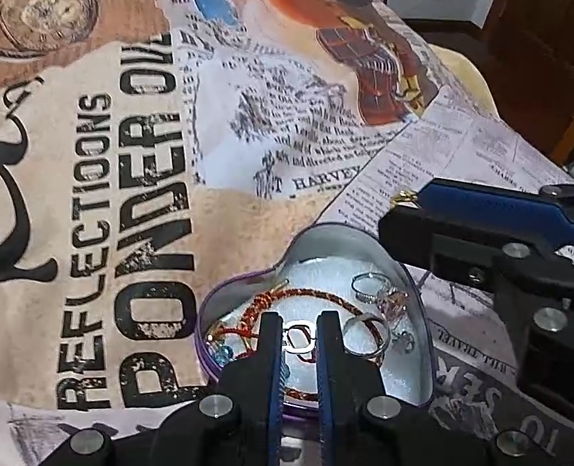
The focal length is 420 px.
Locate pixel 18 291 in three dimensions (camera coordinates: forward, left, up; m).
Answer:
(0.168, 0.127, -0.028)

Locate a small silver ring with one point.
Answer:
(298, 339)

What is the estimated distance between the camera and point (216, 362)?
6.01 inches

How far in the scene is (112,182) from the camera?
0.747 ft

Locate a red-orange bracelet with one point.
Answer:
(248,317)

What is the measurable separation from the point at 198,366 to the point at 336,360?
10.0 cm

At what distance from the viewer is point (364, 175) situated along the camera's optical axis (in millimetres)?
268

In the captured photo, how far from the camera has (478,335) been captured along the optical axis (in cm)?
19.6

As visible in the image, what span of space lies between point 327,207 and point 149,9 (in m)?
0.390

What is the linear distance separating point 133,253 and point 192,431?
0.446 feet

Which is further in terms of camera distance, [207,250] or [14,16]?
[14,16]

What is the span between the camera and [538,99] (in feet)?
5.374

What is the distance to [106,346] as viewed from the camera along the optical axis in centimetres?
16.3

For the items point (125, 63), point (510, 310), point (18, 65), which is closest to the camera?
point (510, 310)

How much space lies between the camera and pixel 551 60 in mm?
1515

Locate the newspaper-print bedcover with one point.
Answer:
[137,162]

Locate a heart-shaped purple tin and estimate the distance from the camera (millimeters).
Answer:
(416,320), 176 millimeters

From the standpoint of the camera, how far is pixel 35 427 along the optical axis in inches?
4.81

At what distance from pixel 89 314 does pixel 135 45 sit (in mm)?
217

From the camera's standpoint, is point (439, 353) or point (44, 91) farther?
point (44, 91)

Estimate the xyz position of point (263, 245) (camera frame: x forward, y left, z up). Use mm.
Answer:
(230, 13, -7)
